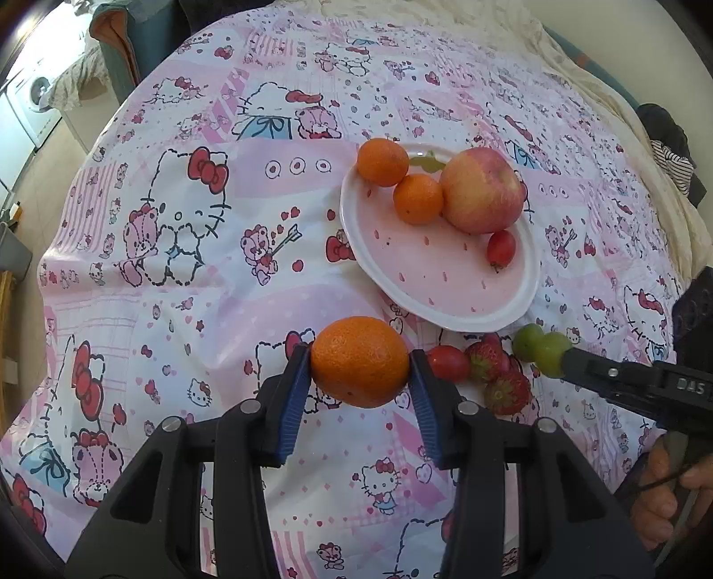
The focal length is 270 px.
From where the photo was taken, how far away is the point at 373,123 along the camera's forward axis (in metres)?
0.266

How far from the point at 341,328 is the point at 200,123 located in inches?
9.70

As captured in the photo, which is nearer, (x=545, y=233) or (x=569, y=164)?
(x=545, y=233)

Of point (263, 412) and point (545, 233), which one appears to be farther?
point (545, 233)

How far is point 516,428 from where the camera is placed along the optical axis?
0.218ft

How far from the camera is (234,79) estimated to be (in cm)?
24.0

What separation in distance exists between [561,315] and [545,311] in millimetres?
22

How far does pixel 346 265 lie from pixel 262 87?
0.257 metres

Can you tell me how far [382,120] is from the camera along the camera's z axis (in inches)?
10.64

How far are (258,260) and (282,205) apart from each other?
0.050 metres

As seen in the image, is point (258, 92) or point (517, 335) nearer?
point (517, 335)

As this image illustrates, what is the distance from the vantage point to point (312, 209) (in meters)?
0.213

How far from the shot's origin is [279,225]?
0.685 feet

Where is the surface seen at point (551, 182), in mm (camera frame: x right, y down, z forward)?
(262, -141, 287)

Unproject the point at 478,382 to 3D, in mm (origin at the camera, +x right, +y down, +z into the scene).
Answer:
(88, 71, 179)

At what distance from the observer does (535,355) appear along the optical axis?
164 mm

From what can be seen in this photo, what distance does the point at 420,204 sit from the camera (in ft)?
0.693

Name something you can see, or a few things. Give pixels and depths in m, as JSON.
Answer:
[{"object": "big red-yellow apple", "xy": [484, 196], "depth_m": 0.193}, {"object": "shallow white-rimmed pink plate", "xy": [446, 312], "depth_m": 0.200}, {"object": "small red tomato", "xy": [501, 249], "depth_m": 0.226}, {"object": "pale green scrap", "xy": [427, 161], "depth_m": 0.258}, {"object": "pink cartoon-print cloth", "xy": [178, 267], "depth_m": 0.171}]
